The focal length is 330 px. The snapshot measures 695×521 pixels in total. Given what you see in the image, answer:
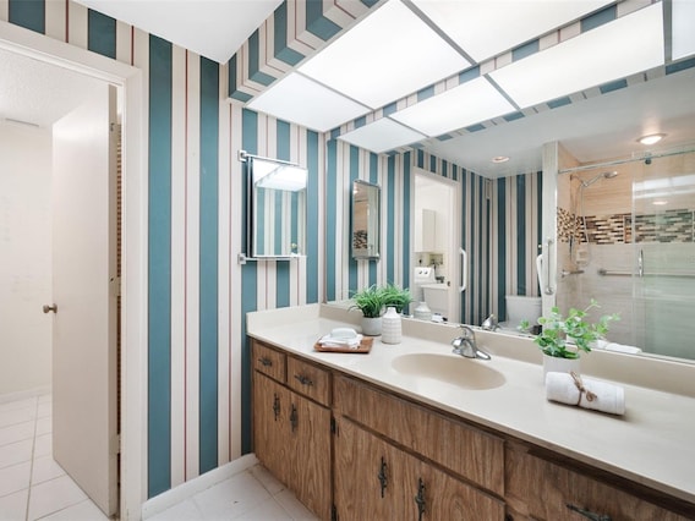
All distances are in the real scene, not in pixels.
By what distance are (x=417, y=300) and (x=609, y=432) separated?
1.08 meters

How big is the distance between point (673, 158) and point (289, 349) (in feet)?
5.30

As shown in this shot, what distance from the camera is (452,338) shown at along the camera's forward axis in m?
1.62

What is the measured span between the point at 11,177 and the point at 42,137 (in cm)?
43

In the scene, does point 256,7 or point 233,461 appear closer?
point 256,7

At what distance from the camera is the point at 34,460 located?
6.49 feet

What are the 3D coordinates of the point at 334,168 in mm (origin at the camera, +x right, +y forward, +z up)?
(-91, 2284, 641)

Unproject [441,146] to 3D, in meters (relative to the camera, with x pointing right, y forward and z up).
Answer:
(0.50, 1.78, 0.61)

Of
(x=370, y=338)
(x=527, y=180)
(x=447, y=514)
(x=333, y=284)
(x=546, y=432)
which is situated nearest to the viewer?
(x=546, y=432)

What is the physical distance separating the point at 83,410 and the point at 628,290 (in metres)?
2.55

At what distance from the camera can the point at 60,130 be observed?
1.97 m

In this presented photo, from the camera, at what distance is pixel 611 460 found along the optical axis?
71 centimetres

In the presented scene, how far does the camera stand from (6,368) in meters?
2.75

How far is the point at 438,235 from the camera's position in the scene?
172 cm

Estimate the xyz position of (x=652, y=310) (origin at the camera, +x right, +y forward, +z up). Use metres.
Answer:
(1.06, 1.17, -0.17)

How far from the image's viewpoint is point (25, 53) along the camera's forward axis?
1.28 meters

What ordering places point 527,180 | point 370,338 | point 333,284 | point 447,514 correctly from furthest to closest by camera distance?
1. point 333,284
2. point 370,338
3. point 527,180
4. point 447,514

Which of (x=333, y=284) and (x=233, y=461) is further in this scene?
(x=333, y=284)

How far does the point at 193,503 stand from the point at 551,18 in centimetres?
257

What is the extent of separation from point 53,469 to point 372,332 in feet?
6.72

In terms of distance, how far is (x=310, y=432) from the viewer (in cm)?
148

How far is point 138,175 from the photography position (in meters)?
1.52

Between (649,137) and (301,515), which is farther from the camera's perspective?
(301,515)
